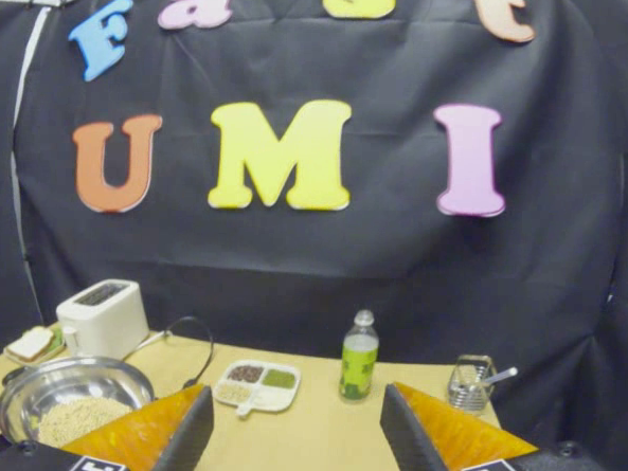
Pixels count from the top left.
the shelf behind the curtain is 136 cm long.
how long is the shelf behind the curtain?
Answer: 136 cm
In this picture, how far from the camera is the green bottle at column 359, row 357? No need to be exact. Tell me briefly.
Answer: Roughly 545 millimetres from the viewpoint.
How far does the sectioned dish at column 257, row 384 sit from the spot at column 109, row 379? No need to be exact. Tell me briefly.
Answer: Close to 287 millimetres.
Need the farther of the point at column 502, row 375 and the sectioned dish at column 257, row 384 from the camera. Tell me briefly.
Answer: The sectioned dish is deeper.
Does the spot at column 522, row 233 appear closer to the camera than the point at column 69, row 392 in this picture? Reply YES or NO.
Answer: NO.
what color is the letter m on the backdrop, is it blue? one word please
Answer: yellow
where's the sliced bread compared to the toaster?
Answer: the bread is next to the toaster, on its left.
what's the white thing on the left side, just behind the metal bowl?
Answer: a toaster
